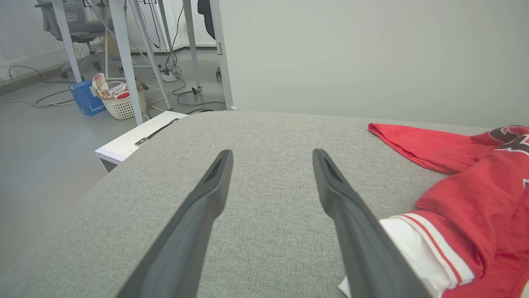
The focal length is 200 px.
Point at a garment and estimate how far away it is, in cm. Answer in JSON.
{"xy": [469, 219], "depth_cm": 15.6}
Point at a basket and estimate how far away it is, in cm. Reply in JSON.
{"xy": [120, 110], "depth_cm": 119.0}
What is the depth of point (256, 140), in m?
0.330
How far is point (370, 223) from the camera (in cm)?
6.3
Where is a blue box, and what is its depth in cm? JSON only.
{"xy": [89, 102], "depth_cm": 124.7}
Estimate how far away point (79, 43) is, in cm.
199.3
